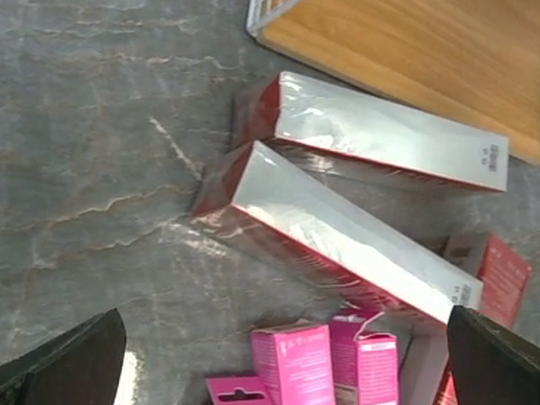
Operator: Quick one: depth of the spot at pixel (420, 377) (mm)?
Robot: The z-distance from the camera to the spot at pixel (420, 377) is 385mm.
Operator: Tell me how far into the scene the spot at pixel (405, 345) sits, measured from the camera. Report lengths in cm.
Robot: In camera coordinates, the spot at pixel (405, 345) has a depth of 41.4cm.
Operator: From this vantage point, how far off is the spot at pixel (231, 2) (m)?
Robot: The z-distance from the camera to the spot at pixel (231, 2) is 0.372m.
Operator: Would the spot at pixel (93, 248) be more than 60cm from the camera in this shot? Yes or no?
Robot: no
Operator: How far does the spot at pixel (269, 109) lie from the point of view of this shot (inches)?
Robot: Along the camera's viewing axis, the spot at pixel (269, 109) is 12.4in out.
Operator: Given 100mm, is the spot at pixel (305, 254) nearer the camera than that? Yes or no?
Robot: no
